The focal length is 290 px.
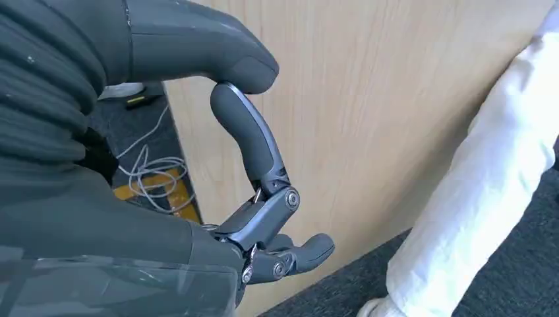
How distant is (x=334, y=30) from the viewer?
26.5 centimetres

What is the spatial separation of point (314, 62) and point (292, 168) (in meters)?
0.136

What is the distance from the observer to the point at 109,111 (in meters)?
1.039

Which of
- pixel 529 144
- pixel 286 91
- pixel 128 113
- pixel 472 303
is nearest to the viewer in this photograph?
pixel 286 91

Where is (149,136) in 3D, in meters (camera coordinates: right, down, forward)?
(-0.441, -0.082, 0.960)

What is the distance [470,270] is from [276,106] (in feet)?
1.181

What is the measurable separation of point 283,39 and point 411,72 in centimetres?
19.4

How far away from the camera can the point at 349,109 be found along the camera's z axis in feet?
1.122

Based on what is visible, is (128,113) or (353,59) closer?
(353,59)

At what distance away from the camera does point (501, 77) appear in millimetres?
432

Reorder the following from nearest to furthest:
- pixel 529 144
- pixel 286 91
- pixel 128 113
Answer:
1. pixel 286 91
2. pixel 529 144
3. pixel 128 113

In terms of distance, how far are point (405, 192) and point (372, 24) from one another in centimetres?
39.0

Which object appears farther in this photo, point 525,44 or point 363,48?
point 525,44

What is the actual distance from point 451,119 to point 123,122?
994mm

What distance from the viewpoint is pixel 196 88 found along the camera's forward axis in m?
0.237

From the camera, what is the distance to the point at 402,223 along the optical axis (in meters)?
0.690

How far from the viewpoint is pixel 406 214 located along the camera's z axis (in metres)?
0.661

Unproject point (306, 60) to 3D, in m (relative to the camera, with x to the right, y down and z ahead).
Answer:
(0.026, -0.095, 0.271)

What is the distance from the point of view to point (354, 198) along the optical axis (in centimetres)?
48.9

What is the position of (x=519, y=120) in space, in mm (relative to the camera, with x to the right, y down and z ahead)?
(321, -54, 378)

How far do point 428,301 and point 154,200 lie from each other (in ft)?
2.212

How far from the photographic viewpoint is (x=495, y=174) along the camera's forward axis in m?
0.372

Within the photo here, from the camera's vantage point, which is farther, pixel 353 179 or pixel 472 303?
pixel 472 303
